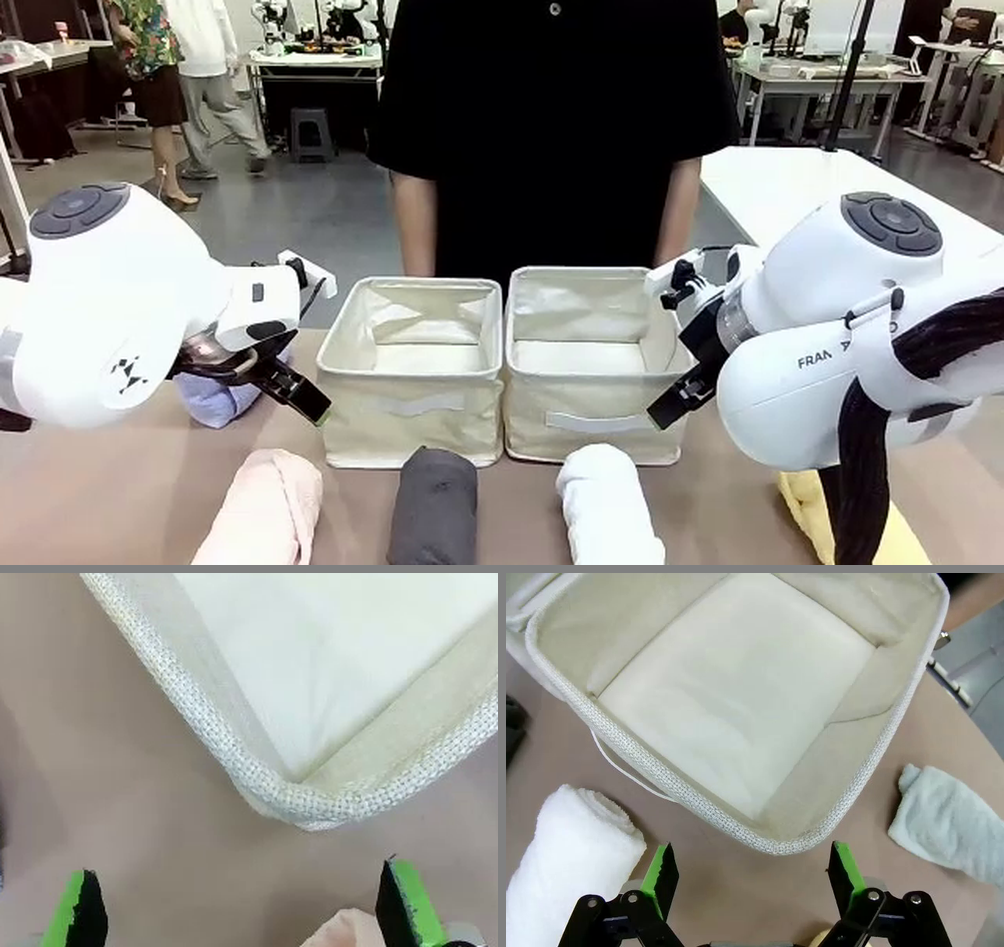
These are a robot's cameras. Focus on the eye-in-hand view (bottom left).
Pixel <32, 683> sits 26.2 cm from the camera.
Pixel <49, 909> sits 25.1 cm from the camera.
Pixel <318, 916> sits 23.9 cm from the camera.
